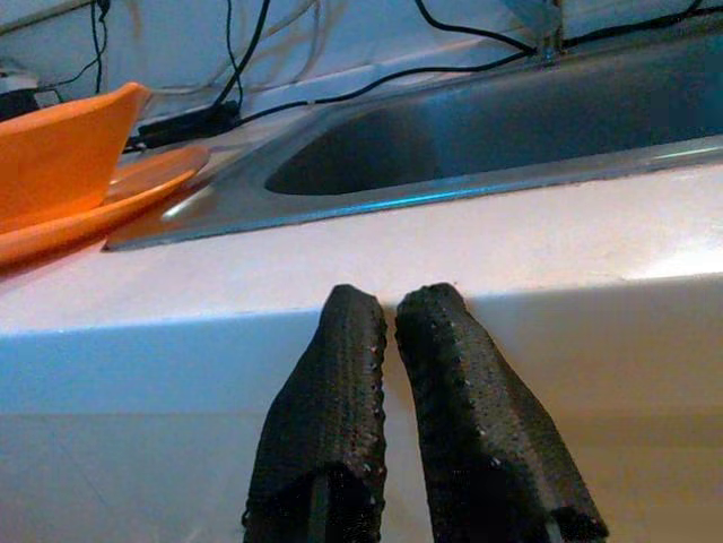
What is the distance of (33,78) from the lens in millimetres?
627

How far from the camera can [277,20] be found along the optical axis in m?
0.56

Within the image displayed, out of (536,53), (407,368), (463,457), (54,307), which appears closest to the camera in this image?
(463,457)

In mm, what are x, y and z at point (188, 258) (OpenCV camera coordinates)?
(-67, -3, 178)

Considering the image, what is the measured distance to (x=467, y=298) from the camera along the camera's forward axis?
0.11 metres

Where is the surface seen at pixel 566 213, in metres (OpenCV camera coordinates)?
(0.061, -0.016, 0.135)

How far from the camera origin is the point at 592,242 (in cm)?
11.7

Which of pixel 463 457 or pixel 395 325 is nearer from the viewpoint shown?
pixel 463 457

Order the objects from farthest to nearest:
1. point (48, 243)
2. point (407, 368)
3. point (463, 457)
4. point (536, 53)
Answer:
point (536, 53)
point (48, 243)
point (407, 368)
point (463, 457)

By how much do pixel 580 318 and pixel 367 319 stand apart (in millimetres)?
51

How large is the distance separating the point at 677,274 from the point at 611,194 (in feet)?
0.15

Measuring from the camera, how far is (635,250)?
0.11 meters

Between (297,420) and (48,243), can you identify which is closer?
(297,420)

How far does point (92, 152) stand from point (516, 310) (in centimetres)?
22.6

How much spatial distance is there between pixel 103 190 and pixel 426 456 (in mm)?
248

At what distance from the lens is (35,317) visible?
0.16 m

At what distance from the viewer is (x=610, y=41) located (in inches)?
18.97

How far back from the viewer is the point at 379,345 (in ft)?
0.27

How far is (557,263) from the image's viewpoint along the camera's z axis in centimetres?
11.2

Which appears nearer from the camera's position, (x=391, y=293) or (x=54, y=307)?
(x=391, y=293)

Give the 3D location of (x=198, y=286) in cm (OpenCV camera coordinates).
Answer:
(-5.4, 0.6, 15.3)

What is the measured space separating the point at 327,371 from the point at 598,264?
0.242 feet

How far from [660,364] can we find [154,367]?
14.0cm
